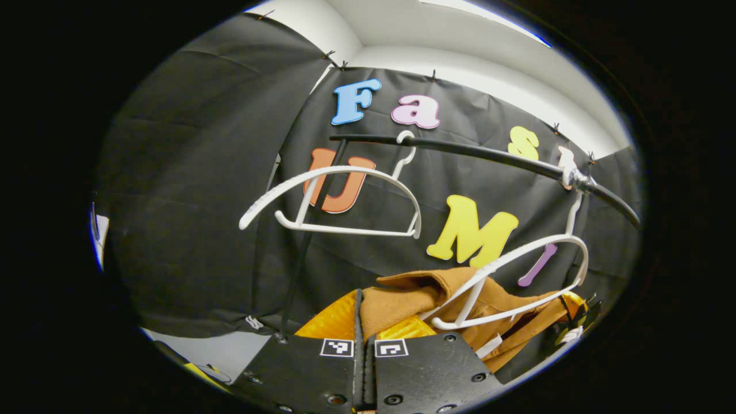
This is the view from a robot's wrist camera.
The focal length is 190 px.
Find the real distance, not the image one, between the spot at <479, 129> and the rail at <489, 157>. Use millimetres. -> 655 mm.
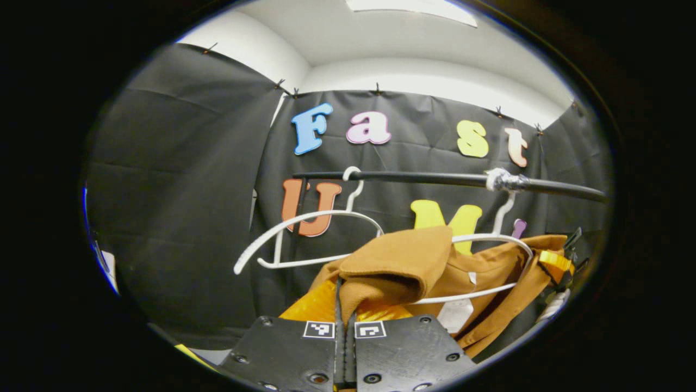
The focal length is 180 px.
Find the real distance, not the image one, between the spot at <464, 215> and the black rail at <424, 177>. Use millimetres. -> 545 mm.
